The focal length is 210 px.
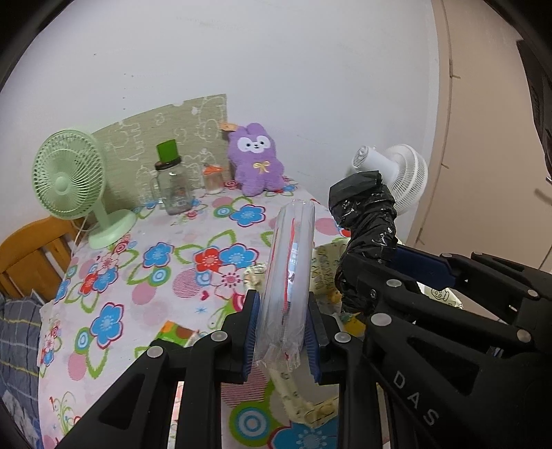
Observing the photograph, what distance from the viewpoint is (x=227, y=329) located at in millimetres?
84

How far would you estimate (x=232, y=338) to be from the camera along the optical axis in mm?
77

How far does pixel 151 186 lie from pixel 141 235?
205mm

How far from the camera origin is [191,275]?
1.123ft

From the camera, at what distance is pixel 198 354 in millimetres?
65

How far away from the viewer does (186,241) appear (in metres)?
0.415

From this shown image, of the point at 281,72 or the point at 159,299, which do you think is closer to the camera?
the point at 159,299

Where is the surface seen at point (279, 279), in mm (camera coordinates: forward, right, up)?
(107, 0, -19)

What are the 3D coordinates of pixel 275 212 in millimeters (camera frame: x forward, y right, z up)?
(486, -7, 67)

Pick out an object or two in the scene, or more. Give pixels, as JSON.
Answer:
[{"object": "clear plastic roll", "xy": [288, 276]}]

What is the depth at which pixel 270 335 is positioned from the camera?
91mm

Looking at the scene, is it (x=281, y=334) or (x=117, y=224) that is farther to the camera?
(x=117, y=224)

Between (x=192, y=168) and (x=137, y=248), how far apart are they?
30.3cm

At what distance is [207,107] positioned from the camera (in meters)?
0.497

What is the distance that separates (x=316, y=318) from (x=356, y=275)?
0.040 metres

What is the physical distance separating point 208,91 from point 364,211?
58.2 cm

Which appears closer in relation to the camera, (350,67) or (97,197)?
(97,197)

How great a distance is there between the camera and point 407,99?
682 mm
